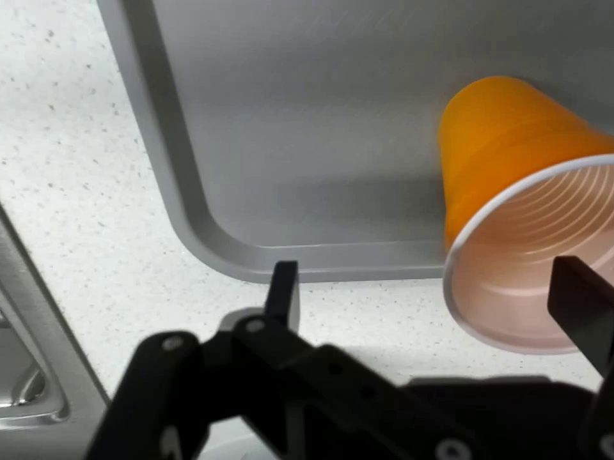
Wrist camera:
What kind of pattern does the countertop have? The white countertop is covered in small darker speckles.
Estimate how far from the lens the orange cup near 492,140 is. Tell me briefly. From the lens, the orange cup near 492,140 is about 17.6 cm away.
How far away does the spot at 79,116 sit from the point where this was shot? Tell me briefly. The spot at 79,116 appears at a camera distance of 27.1 cm.
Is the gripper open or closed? It is open.
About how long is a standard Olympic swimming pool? 50 metres
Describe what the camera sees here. An orange cup with a pale interior lies on its side, partly on a grey tray and partly over a white speckled counter. A metal sink edge shows at the lower left. Black gripper parts fill the bottom of the view, with one finger close to the cup's opening.
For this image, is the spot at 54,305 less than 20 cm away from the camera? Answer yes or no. no
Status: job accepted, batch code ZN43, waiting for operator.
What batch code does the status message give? The batch code is ZN43.
